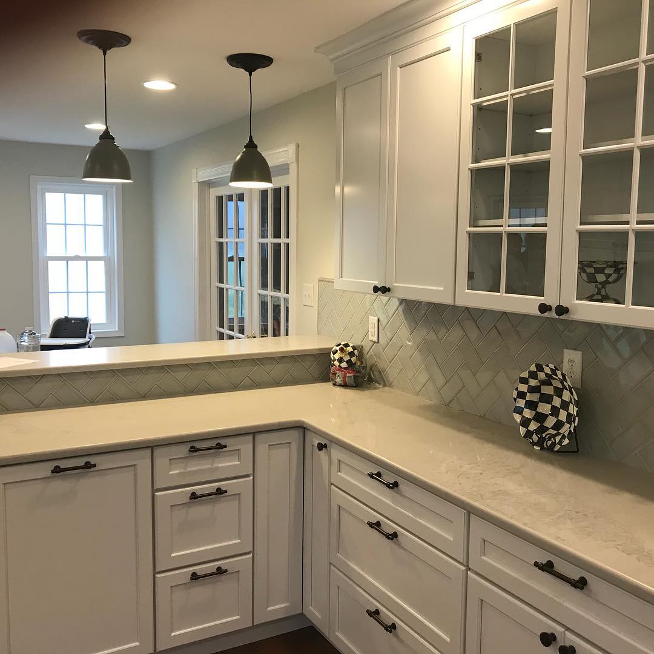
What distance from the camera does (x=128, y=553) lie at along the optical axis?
225cm

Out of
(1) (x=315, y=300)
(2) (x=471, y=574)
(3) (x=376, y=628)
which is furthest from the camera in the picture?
(1) (x=315, y=300)

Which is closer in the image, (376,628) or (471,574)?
(471,574)

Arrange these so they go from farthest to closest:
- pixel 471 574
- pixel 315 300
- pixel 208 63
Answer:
pixel 315 300 > pixel 208 63 > pixel 471 574

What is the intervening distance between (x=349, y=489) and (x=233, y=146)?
303cm

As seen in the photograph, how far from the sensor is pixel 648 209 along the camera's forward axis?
1562 mm

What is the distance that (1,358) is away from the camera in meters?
2.73

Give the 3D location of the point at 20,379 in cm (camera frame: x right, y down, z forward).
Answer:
(-115, 20, 253)

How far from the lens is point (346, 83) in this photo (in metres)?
2.74

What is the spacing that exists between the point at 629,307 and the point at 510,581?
2.33 ft

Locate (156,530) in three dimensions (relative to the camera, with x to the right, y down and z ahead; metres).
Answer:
(-0.58, 0.69, 2.29)

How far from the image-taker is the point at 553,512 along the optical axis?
1.63 meters

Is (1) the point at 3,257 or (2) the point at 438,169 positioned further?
(1) the point at 3,257

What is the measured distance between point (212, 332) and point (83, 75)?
2.39 meters

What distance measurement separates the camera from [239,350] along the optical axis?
9.84ft

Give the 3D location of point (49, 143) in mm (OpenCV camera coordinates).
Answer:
(-2435, -1615, 5953)

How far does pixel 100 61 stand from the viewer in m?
3.15

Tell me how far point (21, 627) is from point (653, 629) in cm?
181

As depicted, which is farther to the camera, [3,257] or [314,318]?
[3,257]

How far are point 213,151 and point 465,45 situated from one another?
311 centimetres

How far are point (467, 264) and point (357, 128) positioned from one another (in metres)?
0.86

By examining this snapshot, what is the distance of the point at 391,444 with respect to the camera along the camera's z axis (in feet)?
7.14

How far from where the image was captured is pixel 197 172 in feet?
17.0
